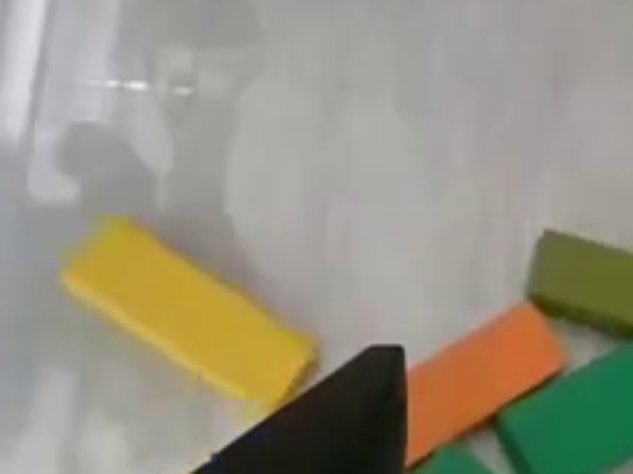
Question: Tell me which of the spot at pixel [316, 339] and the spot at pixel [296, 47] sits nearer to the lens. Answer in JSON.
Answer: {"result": "spot at pixel [316, 339]"}

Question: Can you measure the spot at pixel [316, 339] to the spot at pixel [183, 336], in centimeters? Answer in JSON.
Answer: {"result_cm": 4.2}

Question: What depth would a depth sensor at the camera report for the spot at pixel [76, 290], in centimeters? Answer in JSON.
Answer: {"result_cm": 28.5}

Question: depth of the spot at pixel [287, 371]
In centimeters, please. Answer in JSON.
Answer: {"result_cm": 27.5}

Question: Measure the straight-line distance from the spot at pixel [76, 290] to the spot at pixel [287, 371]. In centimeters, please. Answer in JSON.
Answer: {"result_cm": 6.6}

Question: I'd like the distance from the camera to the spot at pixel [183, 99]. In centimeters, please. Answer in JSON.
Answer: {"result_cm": 32.8}

